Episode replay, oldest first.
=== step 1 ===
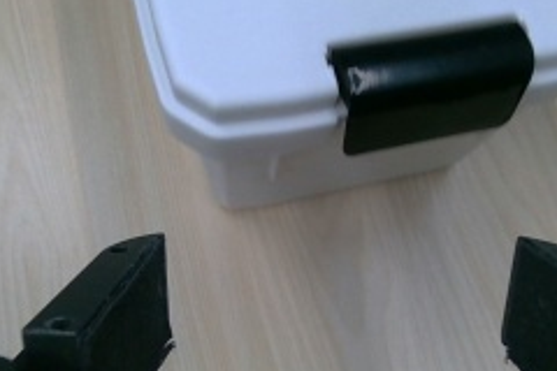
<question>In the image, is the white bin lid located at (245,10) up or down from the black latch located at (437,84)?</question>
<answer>up</answer>
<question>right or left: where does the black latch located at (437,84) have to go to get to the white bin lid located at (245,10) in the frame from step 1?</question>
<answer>left</answer>
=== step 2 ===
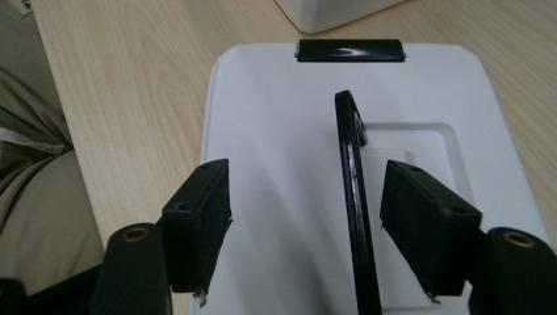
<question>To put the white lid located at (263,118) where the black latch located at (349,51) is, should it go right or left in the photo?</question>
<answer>right</answer>
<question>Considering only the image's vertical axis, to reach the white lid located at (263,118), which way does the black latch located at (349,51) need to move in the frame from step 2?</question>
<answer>down</answer>
